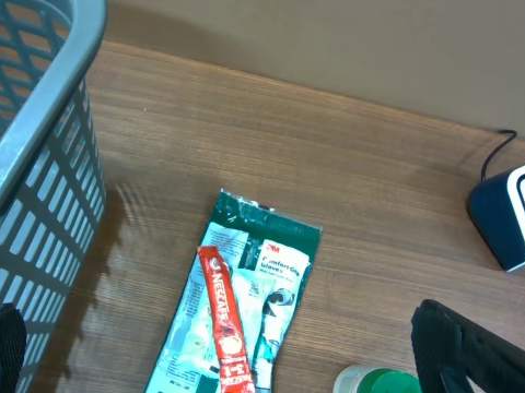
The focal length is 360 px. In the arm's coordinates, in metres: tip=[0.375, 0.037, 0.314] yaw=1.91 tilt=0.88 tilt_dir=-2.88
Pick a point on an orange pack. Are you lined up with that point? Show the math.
Orange pack: at (234, 370)
Spot straight below the gripper: (197, 345)
Gap right in the image ≈ 0.037 m
Gap up in the image ≈ -0.022 m
Image right, in the arm's axes = (cos(yaw), sin(yaw)) = (cos(1.91), sin(1.91)) = (-0.333, 0.943)
Image up, in the arm's axes = (-sin(yaw), cos(yaw)) = (-0.943, -0.333)
Move = gap right · image right + gap up · image up = 0.037 · (-0.333, 0.943) + (-0.022) · (-0.943, -0.333) = (0.008, 0.042) m
Goal = tip + move = (0.375, 0.037) + (0.008, 0.042) = (0.383, 0.079) m
Distance to move = √(0.008² + 0.042²) = 0.043 m
Lined up (within 0.02 m)? 0.043 ≥ 0.02, so no
